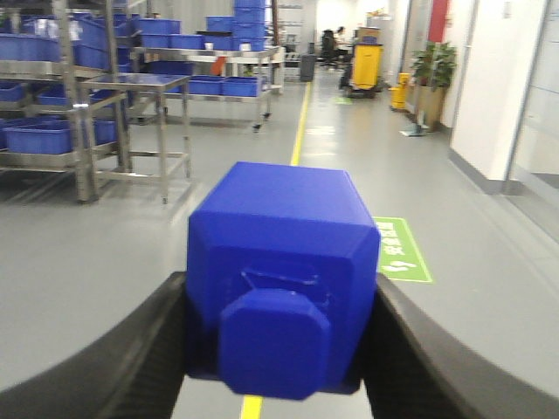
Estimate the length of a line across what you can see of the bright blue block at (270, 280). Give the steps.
True size ≈ 4.7 cm
Edges: (187, 273), (374, 290)
Size in pixels = √((374 − 187)² + (290 − 273)²) = 188 px
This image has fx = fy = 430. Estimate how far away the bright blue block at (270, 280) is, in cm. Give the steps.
Depth = focal length × true size ÷ size in pixels = 430 × 4.7 ÷ 188 = 10.8 cm
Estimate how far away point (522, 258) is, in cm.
233.3
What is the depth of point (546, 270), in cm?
223.2
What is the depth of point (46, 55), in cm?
253.3
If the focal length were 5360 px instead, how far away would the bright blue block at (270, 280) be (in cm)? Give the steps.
Depth = focal length × true size ÷ size in pixels = 5360 × 4.7 ÷ 188 = 134.0 cm
